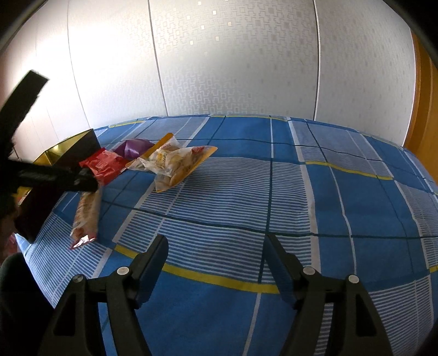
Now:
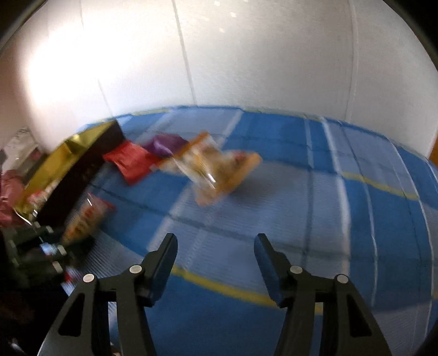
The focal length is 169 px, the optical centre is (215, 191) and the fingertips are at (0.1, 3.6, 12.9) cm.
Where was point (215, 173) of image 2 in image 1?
[174, 165]
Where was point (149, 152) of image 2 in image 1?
[120, 156]
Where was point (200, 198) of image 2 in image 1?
[160, 188]
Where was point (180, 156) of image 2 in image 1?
[147, 156]
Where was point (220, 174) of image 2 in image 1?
[179, 166]
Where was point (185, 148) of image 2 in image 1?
[152, 150]
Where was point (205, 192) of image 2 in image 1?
[164, 183]
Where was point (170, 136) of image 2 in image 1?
[138, 140]
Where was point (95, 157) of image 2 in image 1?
[72, 165]
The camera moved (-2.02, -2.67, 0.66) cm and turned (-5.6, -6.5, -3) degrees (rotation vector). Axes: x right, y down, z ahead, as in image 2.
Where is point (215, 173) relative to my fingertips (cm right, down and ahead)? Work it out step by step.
Same point in image 1: (174, 165)
Lens distortion: small
Corrected for the turn = (174, 165) rotated by (5.6, 6.5, 3) degrees = (195, 147)
Shift in y = 147 - 173 = -26 px
Pixels from centre = 147 - 191 = -44 px
Depth = (focal length * move down - pixels from centre * move ahead) / shift = (169 * (-2.67) - (-44) * 0.66) / (-26) = (-451.23 - (-29.04)) / (-26) = -422.19 / (-26) = 16.2 cm
Right of the camera = (x - centre x) * depth / focal length = (215 - 215) * 16.2 / 169 = 0.0 cm
Down from the camera = (y - centre y) * depth / focal length = (173 - 191) * 16.2 / 169 = -1.7 cm
From the fingertips = (right, down, depth) - fingertips = (0.0, -1.7, 16.2) - (0.1, 3.6, 12.9) = (-0.1, -5.3, 3.3) cm
Would the fingertips close on that exact spot? no
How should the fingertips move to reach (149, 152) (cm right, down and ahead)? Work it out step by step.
Same point in image 1: (120, 156)
Lens distortion: too large to triangulate
Estimated depth ~ 23.4 cm
Right of the camera ~ -9.8 cm
Down from the camera ~ -5.8 cm
From the fingertips = (right, down, depth) - fingertips = (-9.8, -5.8, 23.4) - (0.1, 3.6, 12.9) = (-9.9, -9.4, 10.5) cm
Would the fingertips close on that exact spot? no
